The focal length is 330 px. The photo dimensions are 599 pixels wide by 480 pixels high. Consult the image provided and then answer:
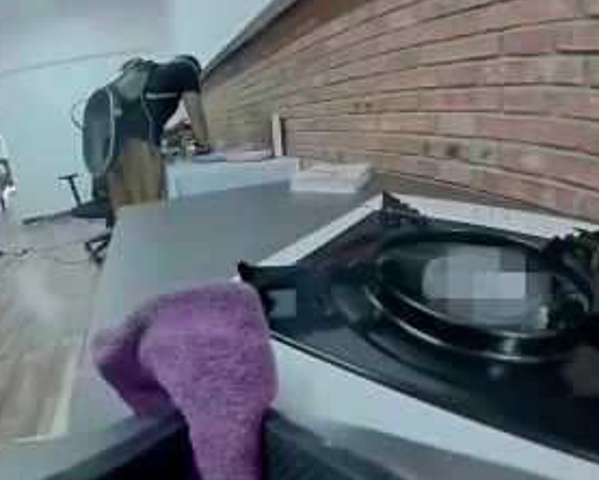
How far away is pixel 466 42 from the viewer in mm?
696

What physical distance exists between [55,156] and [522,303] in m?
4.67

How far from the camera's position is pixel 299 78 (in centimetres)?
141.9

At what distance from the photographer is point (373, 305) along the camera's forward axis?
0.17 meters

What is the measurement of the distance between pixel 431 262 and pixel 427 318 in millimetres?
72

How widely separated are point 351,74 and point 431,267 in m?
1.07

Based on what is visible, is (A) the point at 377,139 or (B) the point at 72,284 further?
(B) the point at 72,284

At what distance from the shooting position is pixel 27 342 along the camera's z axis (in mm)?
1305

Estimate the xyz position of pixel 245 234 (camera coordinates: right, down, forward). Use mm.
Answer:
(-89, -9, 536)

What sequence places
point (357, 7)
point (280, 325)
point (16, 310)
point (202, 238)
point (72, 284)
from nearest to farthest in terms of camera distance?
1. point (280, 325)
2. point (202, 238)
3. point (357, 7)
4. point (16, 310)
5. point (72, 284)

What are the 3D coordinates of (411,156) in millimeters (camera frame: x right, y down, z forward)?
(328, -238, 944)

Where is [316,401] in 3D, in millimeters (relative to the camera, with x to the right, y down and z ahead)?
(8, 57, 111)

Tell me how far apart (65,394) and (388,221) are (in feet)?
4.62

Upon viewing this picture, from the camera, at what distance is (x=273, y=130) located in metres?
1.66

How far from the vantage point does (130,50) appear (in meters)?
3.40

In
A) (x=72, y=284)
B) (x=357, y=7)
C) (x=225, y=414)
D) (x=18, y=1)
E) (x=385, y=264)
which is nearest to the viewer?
(x=225, y=414)

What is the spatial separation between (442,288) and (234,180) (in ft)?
4.44

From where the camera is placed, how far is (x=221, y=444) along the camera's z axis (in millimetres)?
85

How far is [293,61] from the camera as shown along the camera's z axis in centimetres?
144.0

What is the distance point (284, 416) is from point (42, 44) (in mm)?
4854

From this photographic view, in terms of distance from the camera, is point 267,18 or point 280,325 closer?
point 280,325

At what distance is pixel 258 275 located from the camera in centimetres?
16.6

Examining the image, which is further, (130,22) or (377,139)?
(130,22)
